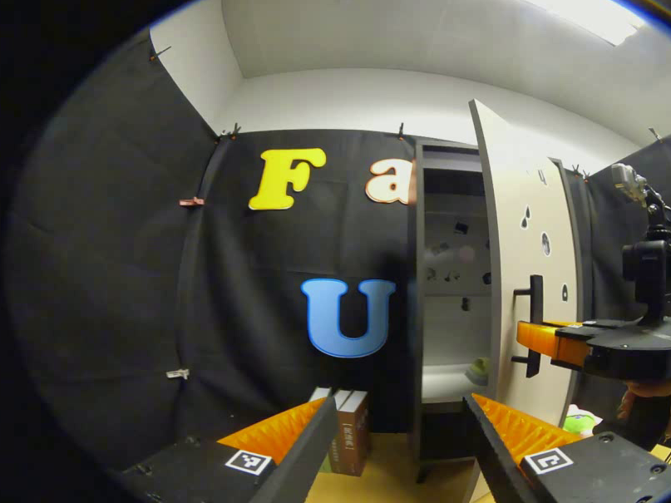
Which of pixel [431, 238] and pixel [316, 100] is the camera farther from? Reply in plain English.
Between pixel [431, 238] and pixel [316, 100], the more distant from the lens is pixel [316, 100].
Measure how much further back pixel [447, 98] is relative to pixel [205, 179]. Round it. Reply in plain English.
The front-to-back separation from pixel [205, 179] back to pixel [447, 98] is 29 cm.
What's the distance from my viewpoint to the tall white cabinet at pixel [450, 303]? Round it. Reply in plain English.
The camera sees the tall white cabinet at pixel [450, 303] at a depth of 74 cm.
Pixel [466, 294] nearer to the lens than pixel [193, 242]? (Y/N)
Y
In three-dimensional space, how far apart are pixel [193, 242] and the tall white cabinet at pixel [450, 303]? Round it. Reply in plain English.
Pixel [193, 242] and the tall white cabinet at pixel [450, 303] sit about 99 cm from each other.
